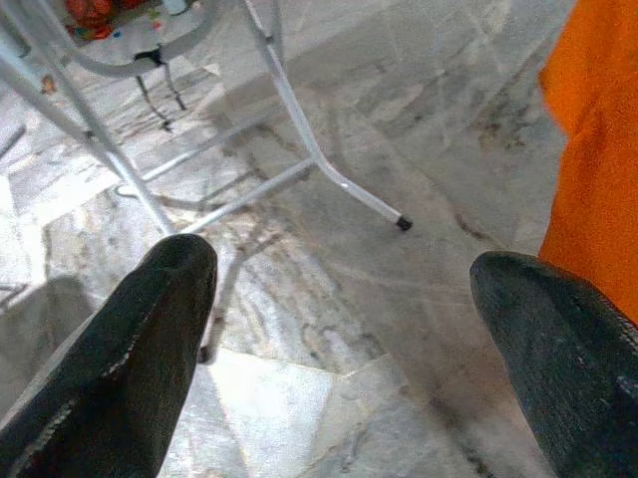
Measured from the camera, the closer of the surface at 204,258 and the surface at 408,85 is the surface at 204,258.
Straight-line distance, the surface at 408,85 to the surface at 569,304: 1170 mm.
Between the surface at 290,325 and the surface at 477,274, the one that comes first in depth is the surface at 477,274.
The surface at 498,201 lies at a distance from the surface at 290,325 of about 518 mm.
